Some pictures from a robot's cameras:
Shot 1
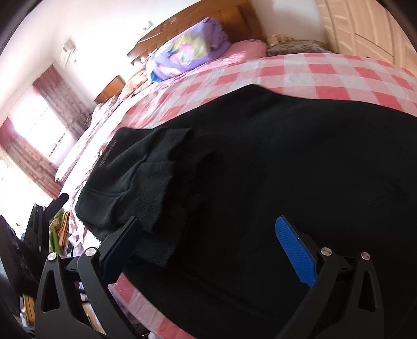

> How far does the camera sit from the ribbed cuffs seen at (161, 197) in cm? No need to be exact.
15 centimeters.
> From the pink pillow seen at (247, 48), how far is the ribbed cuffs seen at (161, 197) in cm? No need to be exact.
122 centimeters.
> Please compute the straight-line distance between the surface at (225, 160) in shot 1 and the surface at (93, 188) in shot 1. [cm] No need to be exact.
23 centimeters.
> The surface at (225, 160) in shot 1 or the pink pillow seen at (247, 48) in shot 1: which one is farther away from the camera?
The pink pillow seen at (247, 48) in shot 1.
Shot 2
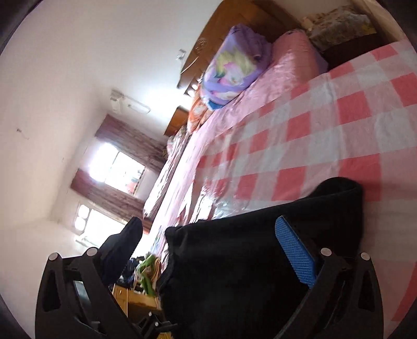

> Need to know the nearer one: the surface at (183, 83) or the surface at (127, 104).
The surface at (183, 83).
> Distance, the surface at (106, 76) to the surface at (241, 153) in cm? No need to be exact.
350 centimeters.
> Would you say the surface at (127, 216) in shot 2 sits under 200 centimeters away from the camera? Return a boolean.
False
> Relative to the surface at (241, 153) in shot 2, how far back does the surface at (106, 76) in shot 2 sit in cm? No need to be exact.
193 centimeters.
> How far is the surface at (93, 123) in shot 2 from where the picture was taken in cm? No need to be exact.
360 centimeters.
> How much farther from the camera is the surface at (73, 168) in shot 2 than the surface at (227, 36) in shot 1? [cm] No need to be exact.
223 centimeters.
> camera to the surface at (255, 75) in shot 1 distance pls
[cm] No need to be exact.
30 centimeters.
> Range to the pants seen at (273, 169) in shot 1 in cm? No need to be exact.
14 centimeters.
